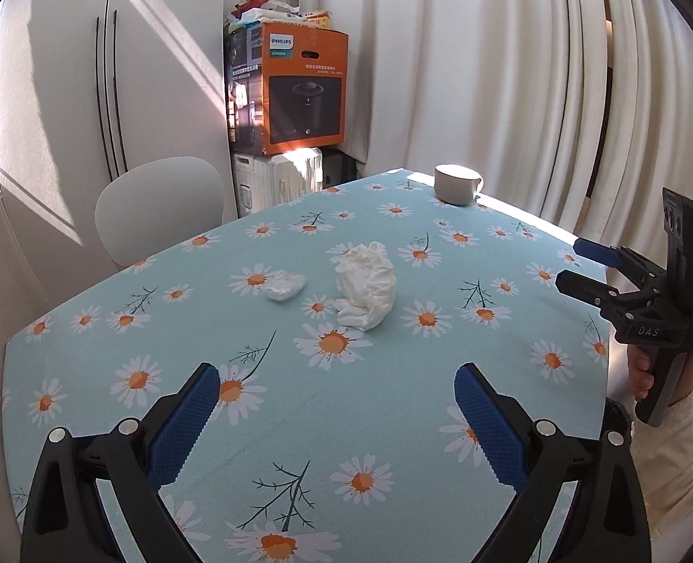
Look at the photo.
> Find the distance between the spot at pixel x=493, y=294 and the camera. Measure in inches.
13.6 in.
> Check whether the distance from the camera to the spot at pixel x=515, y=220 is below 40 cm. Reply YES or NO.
NO.
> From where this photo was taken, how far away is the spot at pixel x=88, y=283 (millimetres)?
838 mm.
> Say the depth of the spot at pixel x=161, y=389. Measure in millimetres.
211 mm.
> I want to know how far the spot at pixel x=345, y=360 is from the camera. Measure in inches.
10.1 in.
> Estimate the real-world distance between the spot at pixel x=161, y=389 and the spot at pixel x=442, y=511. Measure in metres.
0.248 m.
